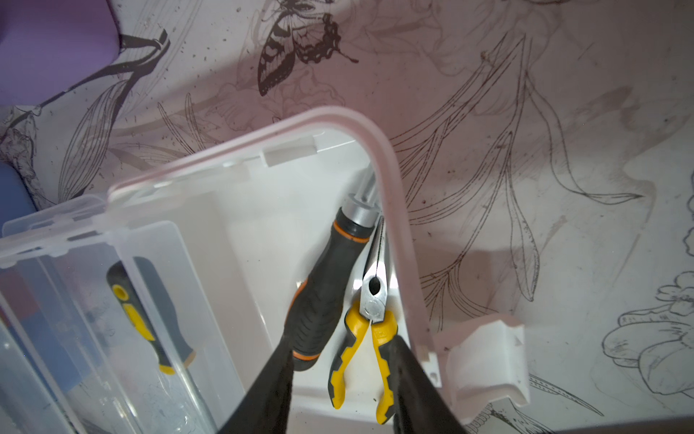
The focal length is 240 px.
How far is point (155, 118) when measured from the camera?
19.2 centimetres

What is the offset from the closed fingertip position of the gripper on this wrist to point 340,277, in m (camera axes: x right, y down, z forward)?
(-0.001, -0.013, 0.056)

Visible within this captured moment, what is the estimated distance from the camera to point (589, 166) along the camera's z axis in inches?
4.84

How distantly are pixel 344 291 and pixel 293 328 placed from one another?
40 mm

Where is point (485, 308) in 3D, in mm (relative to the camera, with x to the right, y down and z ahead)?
(94, 58, 159)

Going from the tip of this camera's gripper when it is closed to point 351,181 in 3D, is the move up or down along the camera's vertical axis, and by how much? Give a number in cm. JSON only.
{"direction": "up", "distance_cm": 6.9}

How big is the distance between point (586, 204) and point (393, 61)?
0.124 m

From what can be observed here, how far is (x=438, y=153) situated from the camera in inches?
5.54

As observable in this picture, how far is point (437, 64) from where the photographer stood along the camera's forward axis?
0.422 feet

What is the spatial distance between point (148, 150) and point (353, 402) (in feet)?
0.880

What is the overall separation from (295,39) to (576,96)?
0.150 metres

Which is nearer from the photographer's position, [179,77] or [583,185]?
[583,185]

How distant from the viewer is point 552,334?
151mm

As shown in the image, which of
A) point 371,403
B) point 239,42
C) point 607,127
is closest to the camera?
point 607,127

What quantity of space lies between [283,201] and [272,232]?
0.025m

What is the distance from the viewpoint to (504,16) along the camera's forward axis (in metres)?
0.116

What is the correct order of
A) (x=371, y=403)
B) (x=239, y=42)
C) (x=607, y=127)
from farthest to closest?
(x=371, y=403)
(x=239, y=42)
(x=607, y=127)

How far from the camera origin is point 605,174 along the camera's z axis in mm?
122

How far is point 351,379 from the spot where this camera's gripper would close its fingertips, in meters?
0.141

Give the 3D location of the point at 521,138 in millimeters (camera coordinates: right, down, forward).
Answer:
(94, -36, 128)

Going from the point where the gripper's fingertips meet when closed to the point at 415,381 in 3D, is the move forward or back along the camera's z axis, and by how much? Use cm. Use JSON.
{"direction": "back", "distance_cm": 2.4}

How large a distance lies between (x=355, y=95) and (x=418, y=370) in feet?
0.429

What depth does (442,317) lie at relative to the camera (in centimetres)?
16.9

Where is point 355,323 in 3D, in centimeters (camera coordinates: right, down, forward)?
(1.0, 7.1, 16.9)

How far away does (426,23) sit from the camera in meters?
0.125

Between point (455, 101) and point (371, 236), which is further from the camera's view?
point (371, 236)
